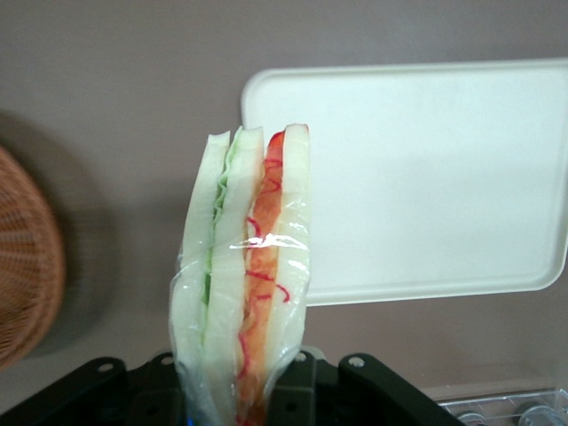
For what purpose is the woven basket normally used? Holding or carrying items.
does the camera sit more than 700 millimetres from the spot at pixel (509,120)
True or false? false
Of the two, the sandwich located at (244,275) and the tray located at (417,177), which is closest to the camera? the sandwich
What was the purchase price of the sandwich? The photo cannot show that.
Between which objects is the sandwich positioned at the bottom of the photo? The sandwich is between the black jaws of the gripper.
